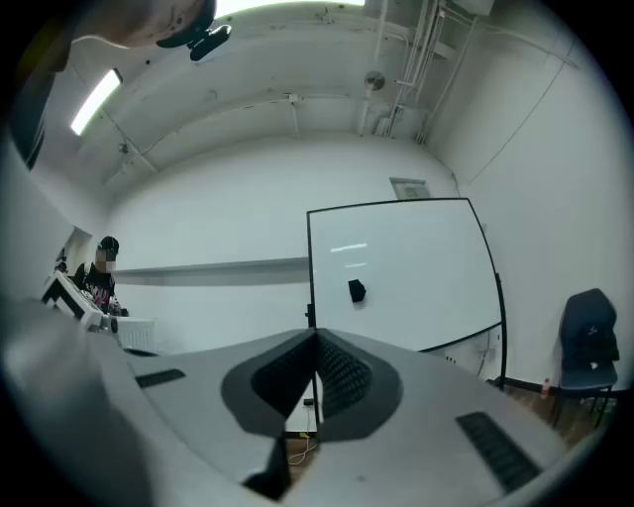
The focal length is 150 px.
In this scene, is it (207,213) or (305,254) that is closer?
(305,254)

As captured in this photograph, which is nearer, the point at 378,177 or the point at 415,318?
the point at 415,318

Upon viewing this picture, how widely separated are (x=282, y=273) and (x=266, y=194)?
0.698 meters

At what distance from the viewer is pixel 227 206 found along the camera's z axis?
1.186 meters

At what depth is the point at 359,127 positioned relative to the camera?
1536mm

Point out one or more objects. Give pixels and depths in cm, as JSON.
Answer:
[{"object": "eraser", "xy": [358, 289], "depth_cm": 72.0}]

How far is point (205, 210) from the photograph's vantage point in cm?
118.6

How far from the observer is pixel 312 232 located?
2.932 ft

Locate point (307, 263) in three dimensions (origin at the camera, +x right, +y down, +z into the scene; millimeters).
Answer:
(-83, 89, 1166)

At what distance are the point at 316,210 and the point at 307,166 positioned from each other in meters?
0.721

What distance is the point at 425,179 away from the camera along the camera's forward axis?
4.445ft

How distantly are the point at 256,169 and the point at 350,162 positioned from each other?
97.2 cm

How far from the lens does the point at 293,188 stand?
4.084 ft

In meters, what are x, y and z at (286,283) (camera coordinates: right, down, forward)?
(-0.239, 0.238, 1.113)

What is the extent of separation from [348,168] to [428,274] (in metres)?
1.200

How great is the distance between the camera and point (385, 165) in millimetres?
1401

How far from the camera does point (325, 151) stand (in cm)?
147.0

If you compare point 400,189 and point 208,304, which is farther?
point 400,189
